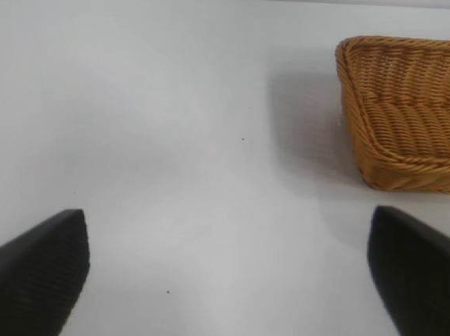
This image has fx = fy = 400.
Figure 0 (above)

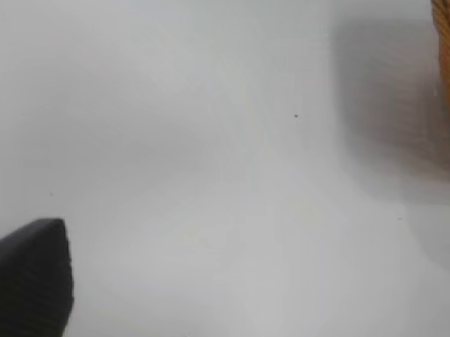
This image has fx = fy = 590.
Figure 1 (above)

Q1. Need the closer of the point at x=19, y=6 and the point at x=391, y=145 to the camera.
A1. the point at x=391, y=145

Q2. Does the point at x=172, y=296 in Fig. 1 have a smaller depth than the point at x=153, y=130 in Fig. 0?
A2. yes

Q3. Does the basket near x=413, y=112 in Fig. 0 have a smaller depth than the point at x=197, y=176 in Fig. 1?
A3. no

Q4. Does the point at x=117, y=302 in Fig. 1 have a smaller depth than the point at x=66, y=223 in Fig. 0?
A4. no

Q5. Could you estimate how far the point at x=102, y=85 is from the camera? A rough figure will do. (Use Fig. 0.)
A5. about 53 centimetres

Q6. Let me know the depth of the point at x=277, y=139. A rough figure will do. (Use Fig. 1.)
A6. about 46 centimetres

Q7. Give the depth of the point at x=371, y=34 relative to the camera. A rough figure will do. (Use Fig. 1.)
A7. about 54 centimetres

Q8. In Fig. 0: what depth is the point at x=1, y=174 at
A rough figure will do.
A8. about 43 centimetres

